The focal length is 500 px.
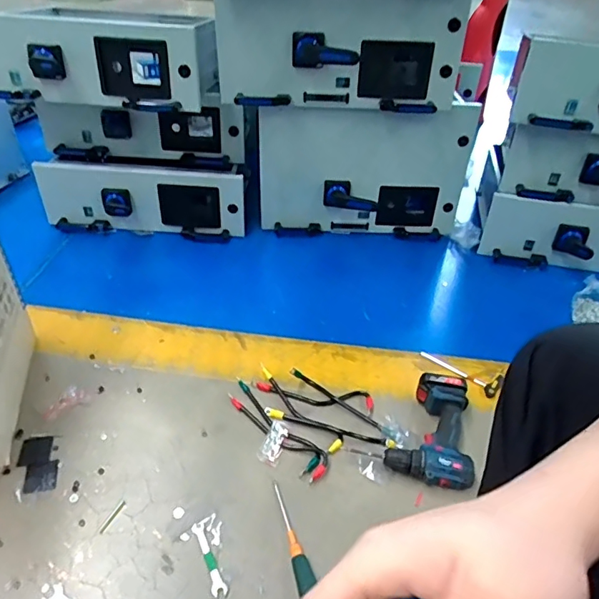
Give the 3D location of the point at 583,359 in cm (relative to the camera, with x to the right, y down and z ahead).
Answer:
(23.1, 4.9, 40.7)

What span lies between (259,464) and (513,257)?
94.0cm

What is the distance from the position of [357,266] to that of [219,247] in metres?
0.412

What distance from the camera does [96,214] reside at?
145.3cm

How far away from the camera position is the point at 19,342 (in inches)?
40.09

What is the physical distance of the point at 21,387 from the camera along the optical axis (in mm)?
999

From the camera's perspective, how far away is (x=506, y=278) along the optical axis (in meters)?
1.418

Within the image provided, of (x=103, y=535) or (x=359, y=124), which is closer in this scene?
(x=103, y=535)

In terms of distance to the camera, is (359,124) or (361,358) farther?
(359,124)

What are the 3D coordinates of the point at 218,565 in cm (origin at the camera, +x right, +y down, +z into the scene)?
(-12.5, 41.0, 77.2)

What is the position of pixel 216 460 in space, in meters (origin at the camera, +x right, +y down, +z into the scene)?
(-0.151, 0.295, 0.918)

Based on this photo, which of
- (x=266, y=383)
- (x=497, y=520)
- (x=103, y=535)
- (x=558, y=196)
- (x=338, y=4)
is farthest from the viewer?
(x=558, y=196)

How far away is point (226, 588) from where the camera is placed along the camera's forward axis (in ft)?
2.453

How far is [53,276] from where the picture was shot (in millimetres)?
1373

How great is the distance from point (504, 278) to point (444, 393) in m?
0.594

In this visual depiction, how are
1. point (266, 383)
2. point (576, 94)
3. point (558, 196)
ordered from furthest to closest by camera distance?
1. point (576, 94)
2. point (558, 196)
3. point (266, 383)

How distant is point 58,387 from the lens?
102.3cm

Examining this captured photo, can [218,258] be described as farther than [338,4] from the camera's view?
Yes

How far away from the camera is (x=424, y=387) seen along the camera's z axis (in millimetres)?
994

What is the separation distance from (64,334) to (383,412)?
0.733 metres

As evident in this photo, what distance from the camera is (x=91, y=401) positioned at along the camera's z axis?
0.999 metres

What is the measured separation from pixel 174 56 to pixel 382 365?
871 mm

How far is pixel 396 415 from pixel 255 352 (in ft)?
1.098
